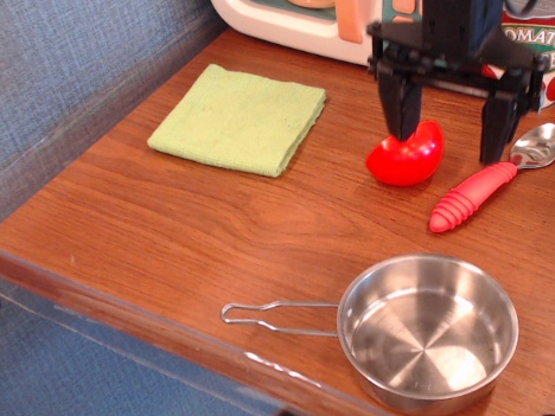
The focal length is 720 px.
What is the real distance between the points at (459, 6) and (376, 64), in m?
0.07
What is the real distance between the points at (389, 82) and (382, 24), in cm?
3.2
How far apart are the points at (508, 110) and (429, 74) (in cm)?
5.0
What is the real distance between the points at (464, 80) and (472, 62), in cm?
1.8
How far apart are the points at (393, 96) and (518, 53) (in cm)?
7.4
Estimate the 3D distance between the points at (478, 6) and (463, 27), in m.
0.01
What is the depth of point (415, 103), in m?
0.43
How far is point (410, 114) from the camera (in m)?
0.43
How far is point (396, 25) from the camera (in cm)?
39.7
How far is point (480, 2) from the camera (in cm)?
35.6
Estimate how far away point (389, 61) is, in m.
0.40
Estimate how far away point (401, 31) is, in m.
0.39
